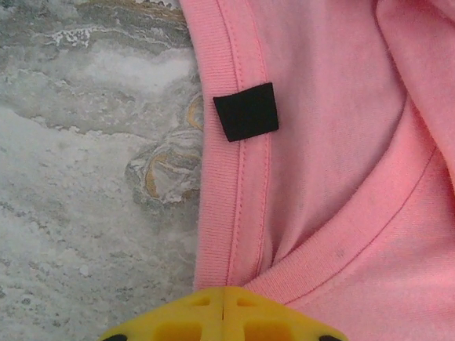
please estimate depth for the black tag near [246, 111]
Roughly 4 in from the viewpoint.
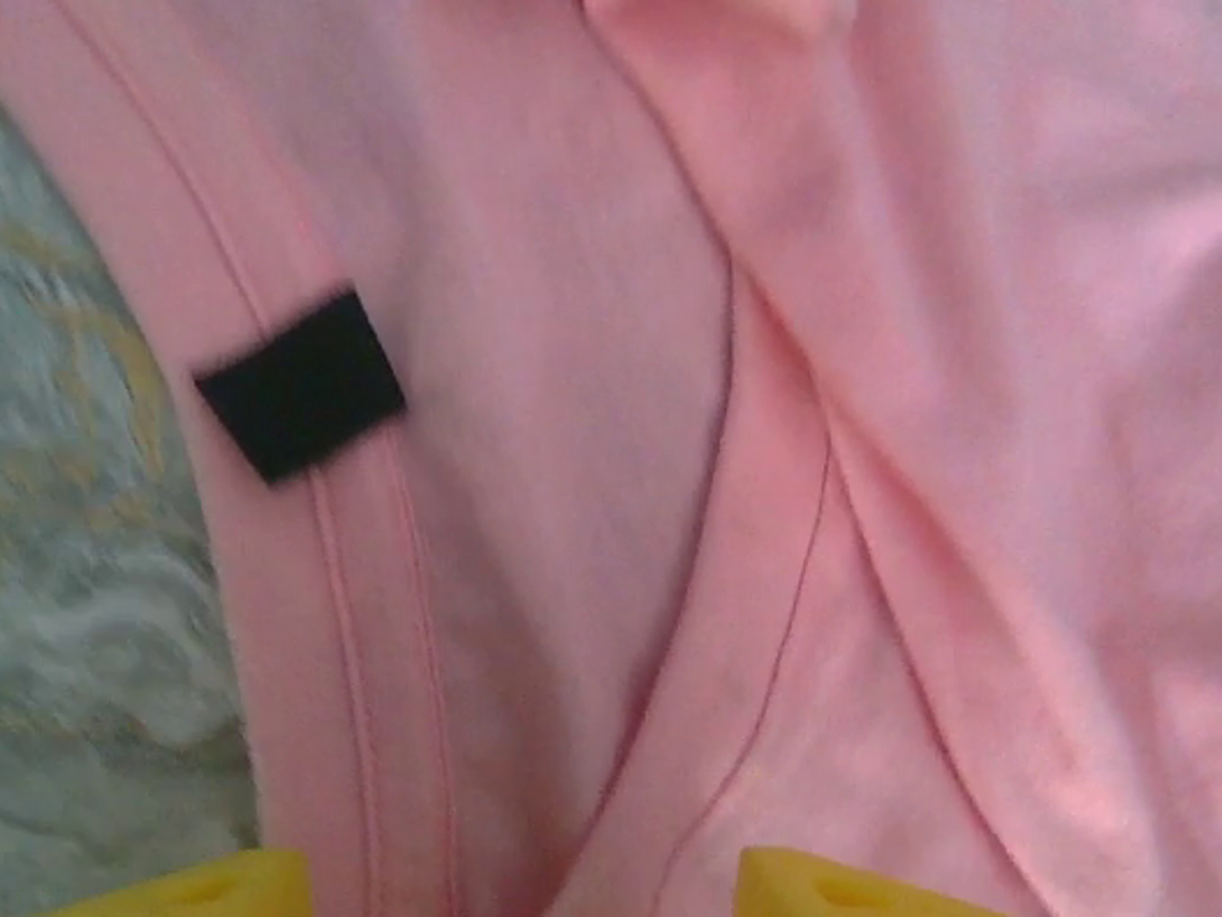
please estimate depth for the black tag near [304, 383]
Roughly 4 in from the viewpoint.
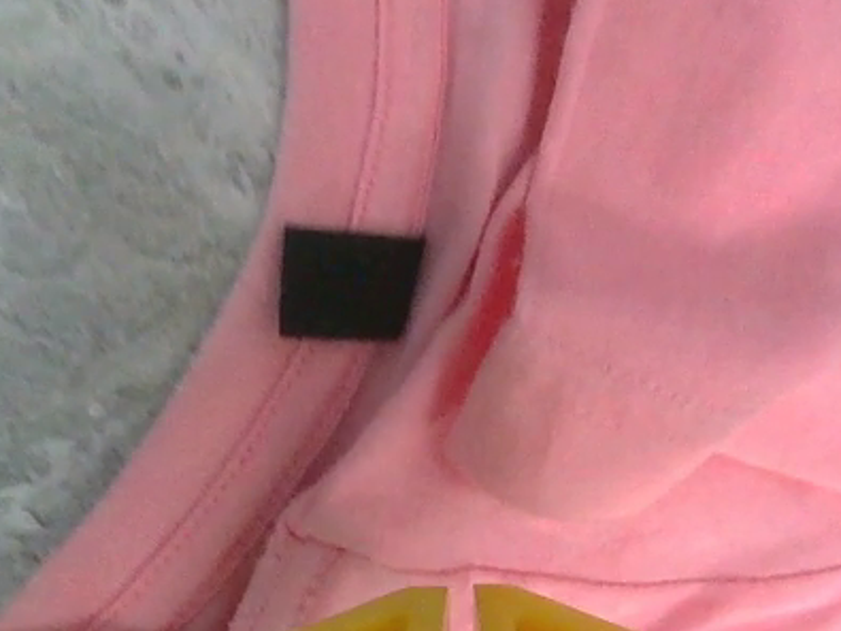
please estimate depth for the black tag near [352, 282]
Roughly 5 in from the viewpoint.
